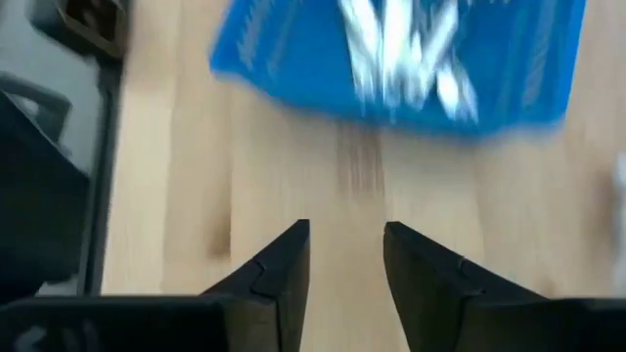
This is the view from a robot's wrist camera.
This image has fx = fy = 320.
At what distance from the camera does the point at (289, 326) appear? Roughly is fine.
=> ~0.07 m
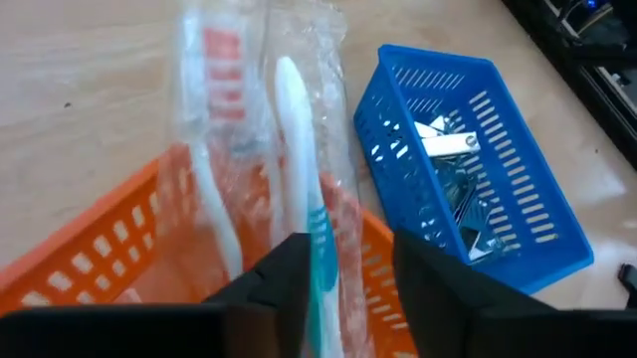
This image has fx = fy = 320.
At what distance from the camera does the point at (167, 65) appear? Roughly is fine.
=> ~0.19 m
